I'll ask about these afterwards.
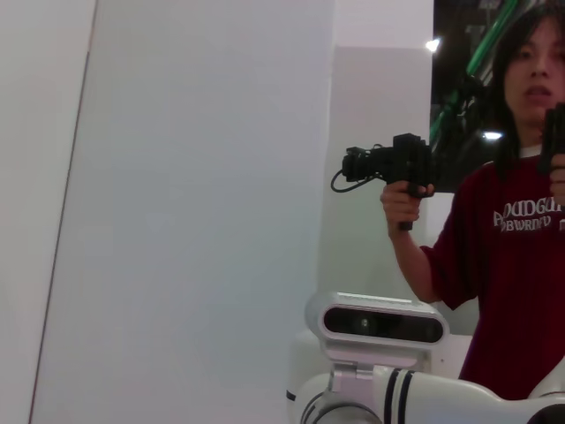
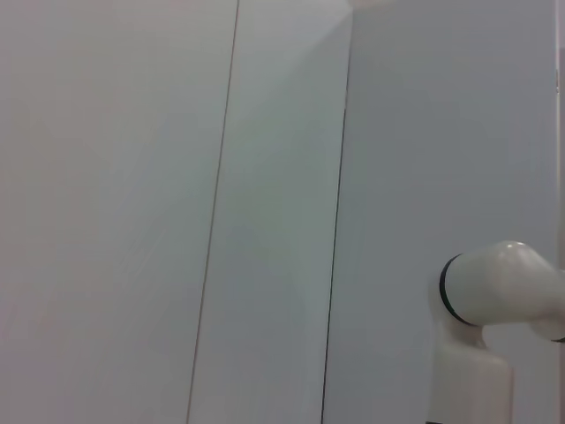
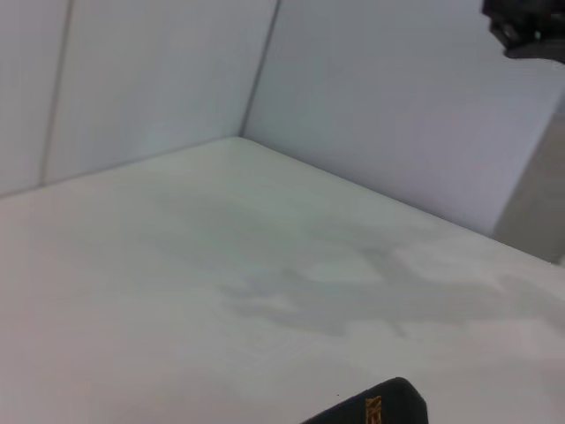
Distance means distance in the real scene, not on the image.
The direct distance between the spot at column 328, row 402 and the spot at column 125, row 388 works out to 117 millimeters.
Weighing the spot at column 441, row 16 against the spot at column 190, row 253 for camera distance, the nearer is the spot at column 190, row 253.
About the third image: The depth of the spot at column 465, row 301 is 505 millimeters.
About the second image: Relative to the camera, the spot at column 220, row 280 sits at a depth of 739 millimeters.
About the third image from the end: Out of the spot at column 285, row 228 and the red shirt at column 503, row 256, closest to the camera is the spot at column 285, row 228.
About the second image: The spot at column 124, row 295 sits 597 millimeters from the camera.
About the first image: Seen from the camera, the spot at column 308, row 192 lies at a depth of 789 millimeters.
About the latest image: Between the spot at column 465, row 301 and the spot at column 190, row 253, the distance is 260 millimeters.
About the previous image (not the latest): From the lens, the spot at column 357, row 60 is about 1117 millimeters away.
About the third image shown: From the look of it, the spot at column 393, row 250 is 565 millimeters from the camera.
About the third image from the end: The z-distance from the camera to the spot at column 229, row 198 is 789 millimeters.
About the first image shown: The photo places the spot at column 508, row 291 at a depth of 972 millimeters.
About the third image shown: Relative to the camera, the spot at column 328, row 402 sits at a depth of 320 millimeters.
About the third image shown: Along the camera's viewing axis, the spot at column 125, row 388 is 283 millimeters out.
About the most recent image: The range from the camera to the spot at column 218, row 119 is 686 millimeters.
